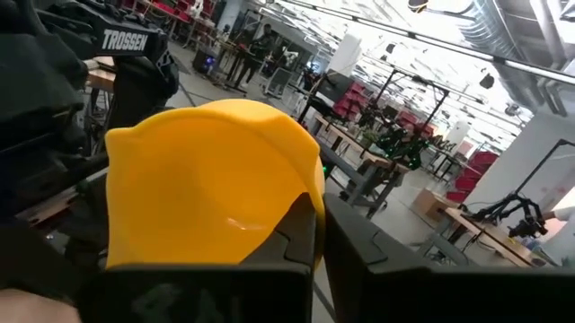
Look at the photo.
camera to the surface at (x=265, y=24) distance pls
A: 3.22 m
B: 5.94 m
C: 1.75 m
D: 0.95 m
B: 5.94 m
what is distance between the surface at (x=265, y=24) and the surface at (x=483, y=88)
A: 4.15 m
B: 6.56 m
A: 4.15 m
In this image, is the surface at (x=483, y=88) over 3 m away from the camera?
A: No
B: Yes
B: Yes
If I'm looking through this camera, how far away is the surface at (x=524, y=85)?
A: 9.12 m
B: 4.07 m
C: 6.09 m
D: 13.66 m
B: 4.07 m
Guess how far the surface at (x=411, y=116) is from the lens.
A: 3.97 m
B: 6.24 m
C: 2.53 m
A: 3.97 m
